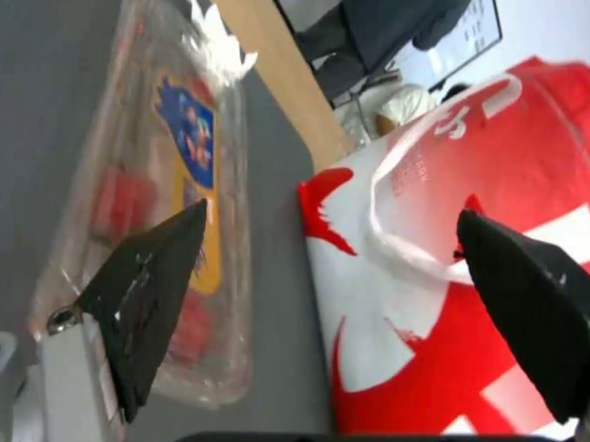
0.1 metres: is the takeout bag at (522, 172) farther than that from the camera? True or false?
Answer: True
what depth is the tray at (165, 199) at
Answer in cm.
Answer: Around 22.7 centimetres
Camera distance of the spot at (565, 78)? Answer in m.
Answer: Around 0.221 metres
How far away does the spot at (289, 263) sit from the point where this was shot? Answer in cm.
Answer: Around 35.0 centimetres
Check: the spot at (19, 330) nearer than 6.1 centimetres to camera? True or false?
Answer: False
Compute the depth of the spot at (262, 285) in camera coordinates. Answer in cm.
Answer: Around 29.3 centimetres
